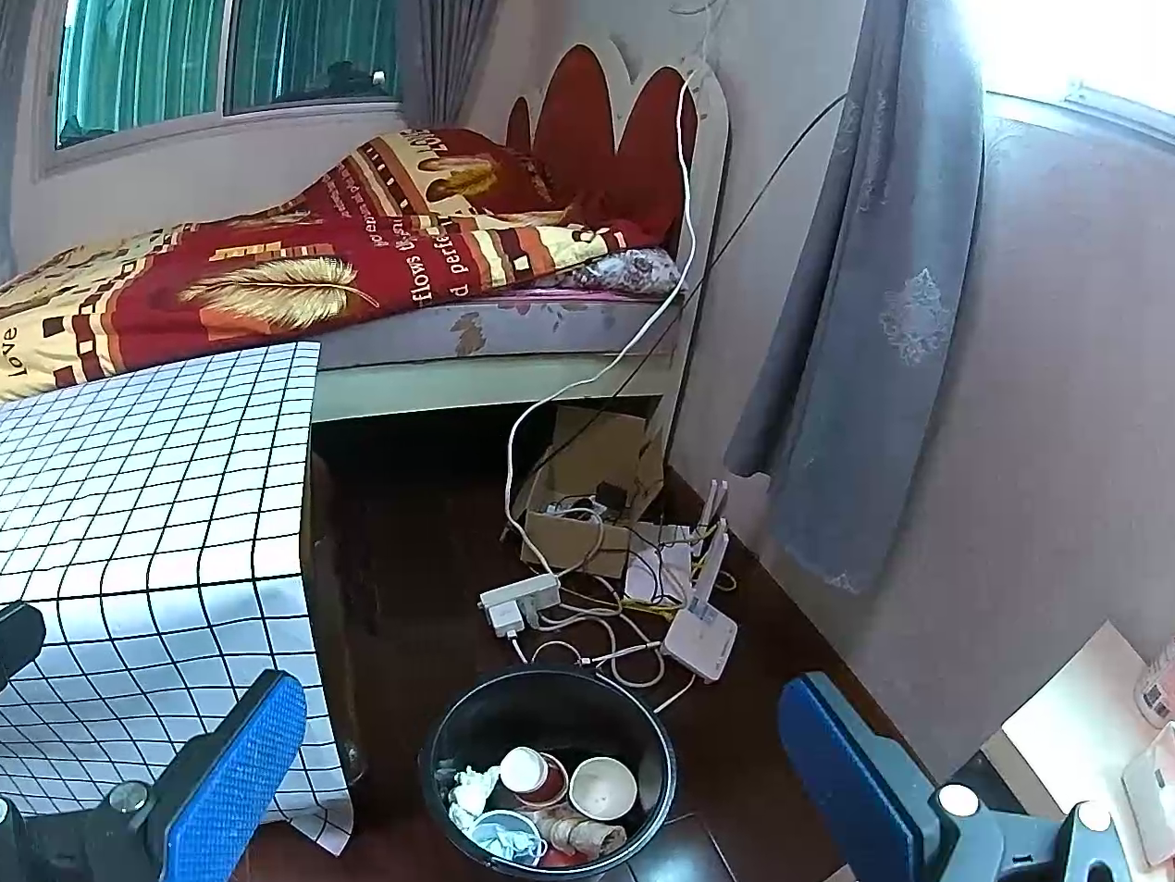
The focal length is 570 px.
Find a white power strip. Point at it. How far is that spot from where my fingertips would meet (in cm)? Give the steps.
Where the fingertips would meet: pixel (546, 667), depth ≈ 12.9 cm
White power strip: pixel (522, 600), depth ≈ 94.7 cm
Ahead = object depth - fingertip depth = 94.7 - 12.9 = 81.8 cm
Right of the fingertips ≈ -3.3 cm
Down from the fingertips ≈ 11.3 cm
Straight-line distance = sqrt(ahead^2 + right^2 + down^2) = sqrt(81.8^2 + (-3.3)^2 + 11.3^2) = 82.6 cm
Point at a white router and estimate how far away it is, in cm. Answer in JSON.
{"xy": [702, 637], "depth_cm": 92.1}
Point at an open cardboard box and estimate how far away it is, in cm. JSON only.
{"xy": [591, 484], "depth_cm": 126.4}
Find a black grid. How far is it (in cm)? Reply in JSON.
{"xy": [101, 521], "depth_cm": 41.6}
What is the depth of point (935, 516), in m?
0.647
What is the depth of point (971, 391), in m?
0.563
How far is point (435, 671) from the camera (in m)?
0.874
